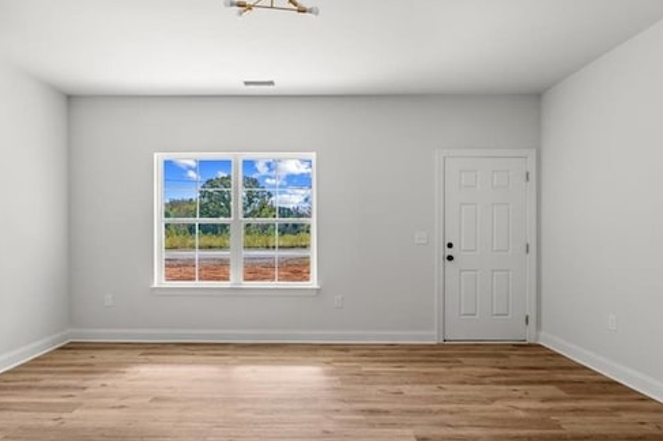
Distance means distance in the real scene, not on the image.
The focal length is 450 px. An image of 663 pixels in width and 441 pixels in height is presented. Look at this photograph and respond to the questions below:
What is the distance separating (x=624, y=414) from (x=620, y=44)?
9.25 ft

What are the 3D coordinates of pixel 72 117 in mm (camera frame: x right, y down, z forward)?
(-2842, -1125, 4852)

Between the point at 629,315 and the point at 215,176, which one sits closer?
the point at 629,315

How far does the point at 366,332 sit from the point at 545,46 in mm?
3126

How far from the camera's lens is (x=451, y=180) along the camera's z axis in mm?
5062

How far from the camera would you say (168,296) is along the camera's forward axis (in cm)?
484

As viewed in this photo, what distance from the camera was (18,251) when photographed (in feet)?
13.0

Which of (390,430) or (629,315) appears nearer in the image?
(390,430)

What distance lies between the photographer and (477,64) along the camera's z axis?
418 centimetres

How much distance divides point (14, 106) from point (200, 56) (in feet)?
5.95

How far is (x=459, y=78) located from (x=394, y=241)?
5.74 ft

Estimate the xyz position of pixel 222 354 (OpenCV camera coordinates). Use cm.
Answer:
(-107, 132, 432)

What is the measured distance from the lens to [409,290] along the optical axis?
196 inches

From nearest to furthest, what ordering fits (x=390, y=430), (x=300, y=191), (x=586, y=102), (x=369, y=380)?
1. (x=390, y=430)
2. (x=369, y=380)
3. (x=586, y=102)
4. (x=300, y=191)

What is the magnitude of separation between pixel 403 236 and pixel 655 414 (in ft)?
8.54

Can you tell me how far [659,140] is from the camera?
11.3 ft

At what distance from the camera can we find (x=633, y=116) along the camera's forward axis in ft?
12.2

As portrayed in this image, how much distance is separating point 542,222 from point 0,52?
5.38 meters

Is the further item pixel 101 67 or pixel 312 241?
pixel 312 241

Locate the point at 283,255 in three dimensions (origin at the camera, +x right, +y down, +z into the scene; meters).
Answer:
(-0.54, 0.39, 5.05)

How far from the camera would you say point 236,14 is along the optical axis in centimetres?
314

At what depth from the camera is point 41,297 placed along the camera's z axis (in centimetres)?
430

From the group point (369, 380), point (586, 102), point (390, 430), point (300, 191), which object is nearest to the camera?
point (390, 430)
